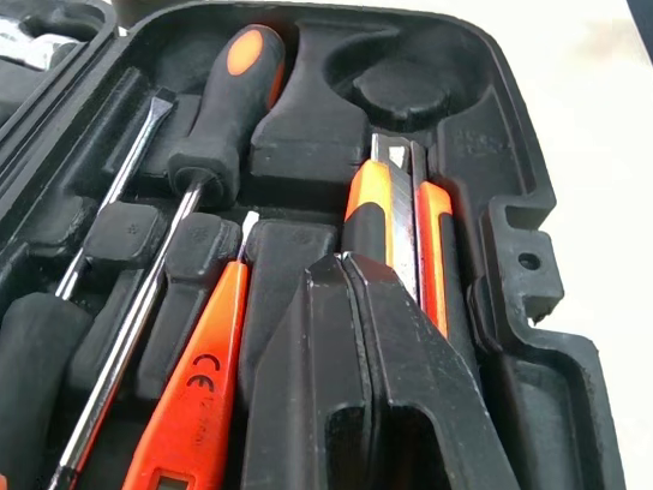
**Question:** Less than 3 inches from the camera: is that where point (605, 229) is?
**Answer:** No.

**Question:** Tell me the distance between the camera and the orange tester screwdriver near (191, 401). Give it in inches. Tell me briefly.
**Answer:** Looks like 3.6 inches.

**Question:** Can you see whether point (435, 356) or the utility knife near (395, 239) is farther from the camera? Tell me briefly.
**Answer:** Looks like the utility knife near (395, 239).

